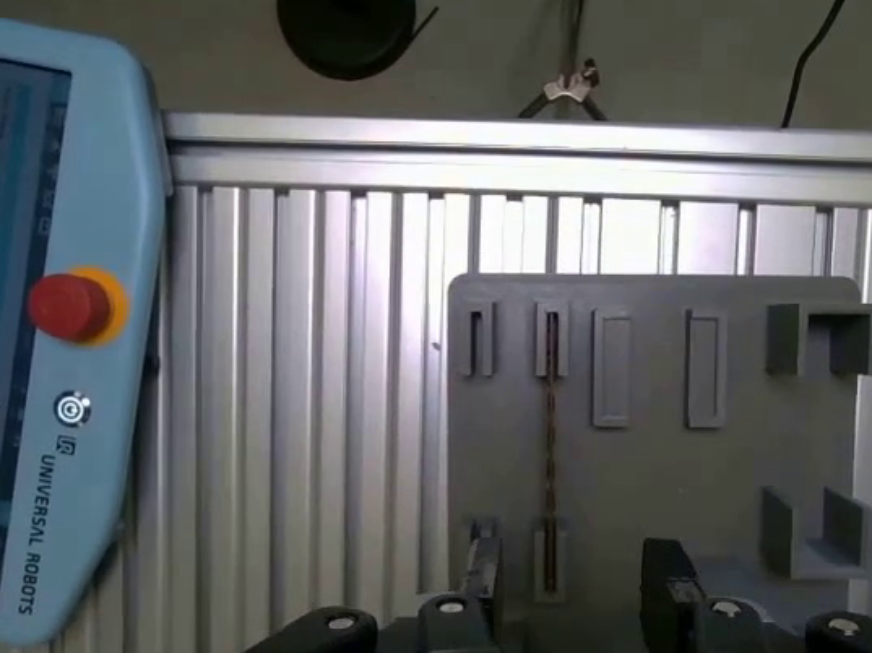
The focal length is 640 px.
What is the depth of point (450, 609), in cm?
11.2
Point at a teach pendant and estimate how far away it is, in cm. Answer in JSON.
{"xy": [65, 374], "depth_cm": 30.0}
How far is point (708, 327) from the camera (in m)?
0.316
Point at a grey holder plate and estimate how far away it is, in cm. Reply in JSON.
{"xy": [715, 486], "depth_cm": 32.6}
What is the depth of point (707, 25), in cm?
108.6
